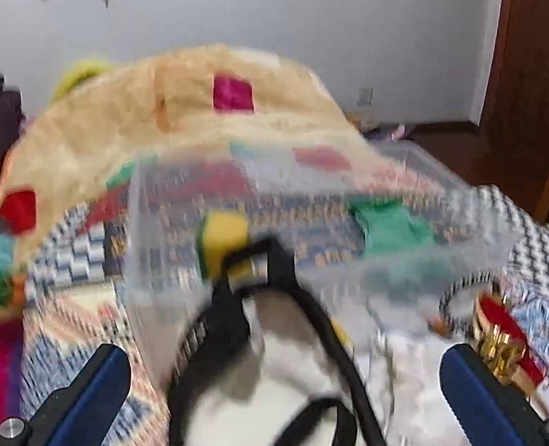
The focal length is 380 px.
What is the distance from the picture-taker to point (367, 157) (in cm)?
35.0

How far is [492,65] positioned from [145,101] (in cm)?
209.3

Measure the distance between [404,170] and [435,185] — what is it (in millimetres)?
47

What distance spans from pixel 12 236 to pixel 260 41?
4.326 ft

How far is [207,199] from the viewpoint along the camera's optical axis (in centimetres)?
36.4

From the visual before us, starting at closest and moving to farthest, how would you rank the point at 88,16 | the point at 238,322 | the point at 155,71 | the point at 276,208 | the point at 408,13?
1. the point at 238,322
2. the point at 276,208
3. the point at 155,71
4. the point at 88,16
5. the point at 408,13

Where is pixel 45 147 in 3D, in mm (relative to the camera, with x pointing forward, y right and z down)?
(626, -438, -148)

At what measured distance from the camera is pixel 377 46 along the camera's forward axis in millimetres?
1691

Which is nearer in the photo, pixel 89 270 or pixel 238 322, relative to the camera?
pixel 238 322

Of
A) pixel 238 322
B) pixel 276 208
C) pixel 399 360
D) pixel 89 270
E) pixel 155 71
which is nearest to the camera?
pixel 238 322

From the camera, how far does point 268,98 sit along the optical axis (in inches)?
30.31

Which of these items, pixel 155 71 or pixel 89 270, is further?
pixel 155 71

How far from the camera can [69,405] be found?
69 mm

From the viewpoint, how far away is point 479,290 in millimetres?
242

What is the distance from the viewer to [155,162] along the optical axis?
0.950 ft

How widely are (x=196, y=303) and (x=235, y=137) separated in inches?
19.20

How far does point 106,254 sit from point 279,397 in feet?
0.694

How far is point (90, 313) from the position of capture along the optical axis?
24.5 cm

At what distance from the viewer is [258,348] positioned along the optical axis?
161 millimetres

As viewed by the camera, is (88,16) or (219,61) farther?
(88,16)

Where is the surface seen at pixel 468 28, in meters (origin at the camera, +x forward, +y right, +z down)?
(1.782, 1.098, -1.138)

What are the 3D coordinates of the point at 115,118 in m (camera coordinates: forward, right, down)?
(0.660, -0.301, -0.199)

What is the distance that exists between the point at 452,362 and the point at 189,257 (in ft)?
0.797
